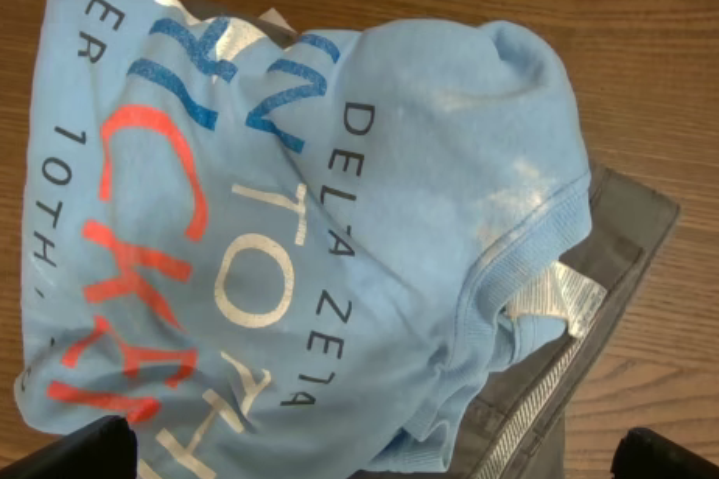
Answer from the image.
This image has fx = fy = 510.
Input: How far off is the light blue T-shirt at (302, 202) from the hand's fingertips? A rough figure will do. Reply in plain English.
Output: The distance from the fingertips to the light blue T-shirt is 0.12m.
